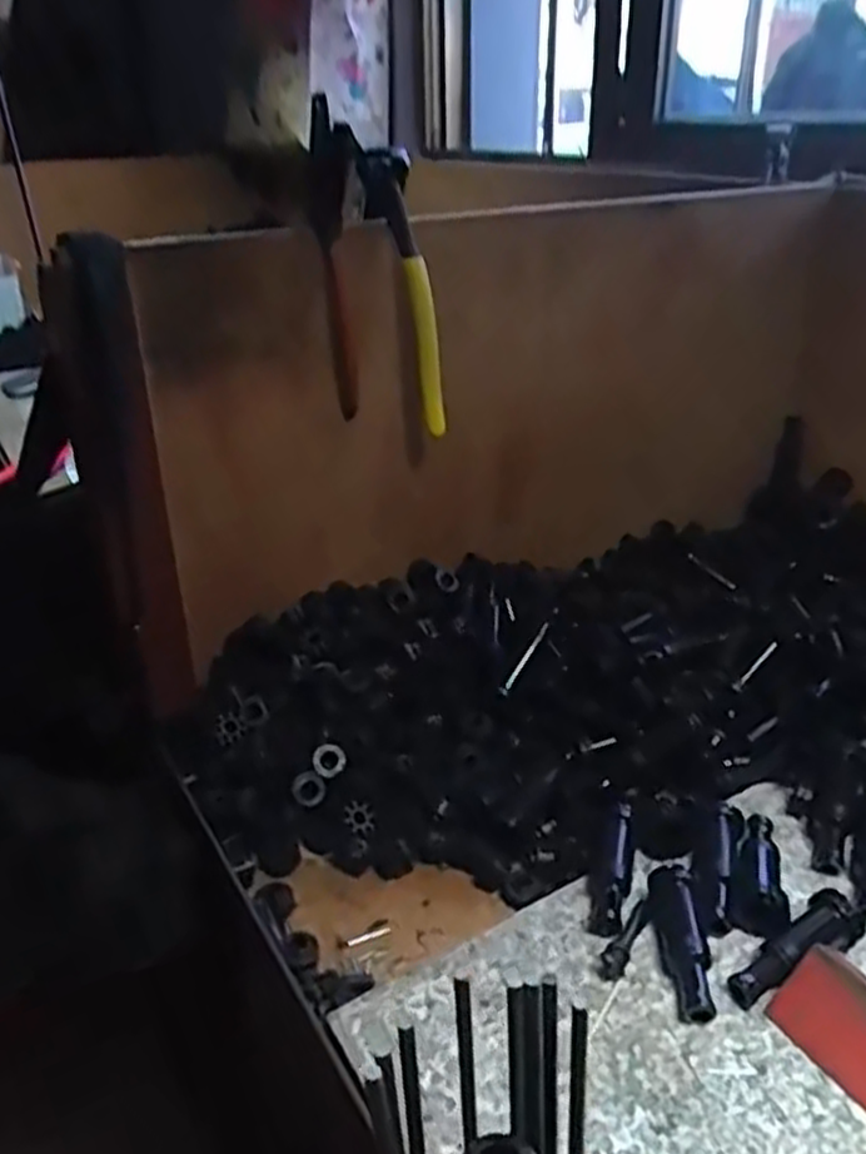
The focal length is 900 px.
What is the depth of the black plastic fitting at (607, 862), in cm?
42.4
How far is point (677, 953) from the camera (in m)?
0.378
